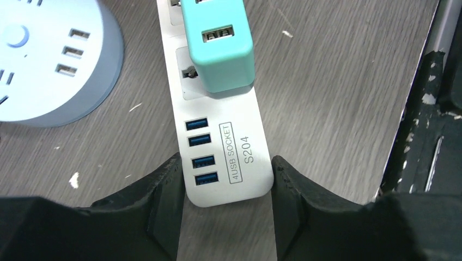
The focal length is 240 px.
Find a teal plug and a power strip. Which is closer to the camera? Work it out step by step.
Teal plug: at (218, 36), depth: about 9.5 cm
Power strip: at (220, 132), depth: about 13.2 cm
Compare the depths: 9.5 < 13.2
Closer: teal plug
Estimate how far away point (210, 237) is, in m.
0.152
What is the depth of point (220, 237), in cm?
15.2
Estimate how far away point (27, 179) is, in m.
0.161
